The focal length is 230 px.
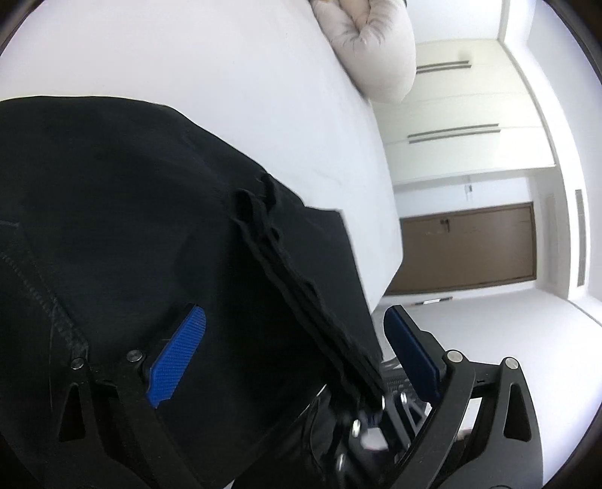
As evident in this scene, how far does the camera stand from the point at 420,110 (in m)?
1.943

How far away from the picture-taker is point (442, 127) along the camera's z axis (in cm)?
187.9

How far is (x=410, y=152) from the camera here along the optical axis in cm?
210.7

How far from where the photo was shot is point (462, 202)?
2.111m

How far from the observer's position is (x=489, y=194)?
6.258ft

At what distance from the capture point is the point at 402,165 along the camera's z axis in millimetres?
2177

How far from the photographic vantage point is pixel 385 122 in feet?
7.014

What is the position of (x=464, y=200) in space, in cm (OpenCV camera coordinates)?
(191.5, -49.5, 209.5)

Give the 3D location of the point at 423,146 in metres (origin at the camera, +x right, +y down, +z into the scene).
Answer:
(1.355, -1.024, 2.028)

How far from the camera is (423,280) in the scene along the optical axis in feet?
7.789

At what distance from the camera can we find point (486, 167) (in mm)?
1714

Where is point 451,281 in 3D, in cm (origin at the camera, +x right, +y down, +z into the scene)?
(175.6, 40.7, 217.8)
